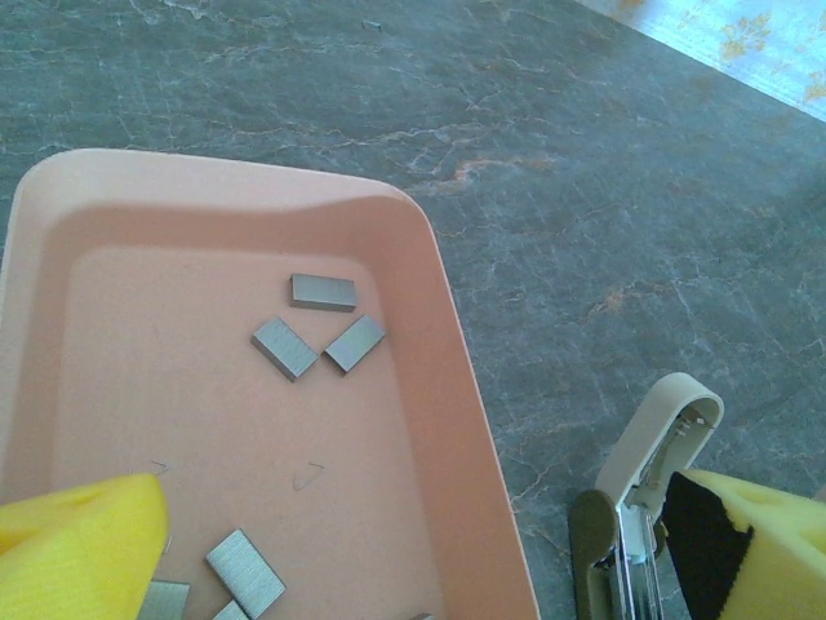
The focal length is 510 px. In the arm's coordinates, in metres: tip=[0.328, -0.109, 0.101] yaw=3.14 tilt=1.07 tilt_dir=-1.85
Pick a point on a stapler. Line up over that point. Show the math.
Stapler: at (652, 446)
Going straight down, the gripper lands at: (295, 553)
Gap right in the picture: about 0.116 m
Gap up in the picture: about 0.035 m
Picture right, in the arm's axes = (cos(yaw), sin(yaw)) = (cos(3.14), sin(3.14)) = (-1.000, 0.002)
Picture up, in the arm's axes = (-sin(yaw), cos(yaw)) = (-0.002, -1.000)
Move = gap right * picture right + gap up * picture up = 0.116 * (-1.000, 0.002) + 0.035 * (-0.002, -1.000) = (-0.116, -0.035) m
Target = tip + move = (0.328, -0.109) + (-0.116, -0.035) = (0.212, -0.144) m
Length of the move = sqrt((-0.116)^2 + (-0.035)^2) = 0.121 m
Lined up before the move (within 0.02 m)? 0.121 >= 0.02, so no
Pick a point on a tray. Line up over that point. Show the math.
Tray: at (465, 388)
Going straight down, the gripper lands at: (295, 553)
Gap right in the picture: about 0.042 m
Gap up in the picture: about 0.049 m
Picture right, in the arm's axes = (cos(yaw), sin(yaw)) = (cos(3.14), sin(3.14)) = (-1.000, 0.002)
Picture up, in the arm's axes = (-sin(yaw), cos(yaw)) = (-0.002, -1.000)
Move = gap right * picture right + gap up * picture up = 0.042 * (-1.000, 0.002) + 0.049 * (-0.002, -1.000) = (-0.042, -0.049) m
Target = tip + move = (0.328, -0.109) + (-0.042, -0.049) = (0.286, -0.158) m
Length of the move = sqrt((-0.042)^2 + (-0.049)^2) = 0.065 m
Lined up before the move (within 0.02 m)? 0.065 >= 0.02, so no
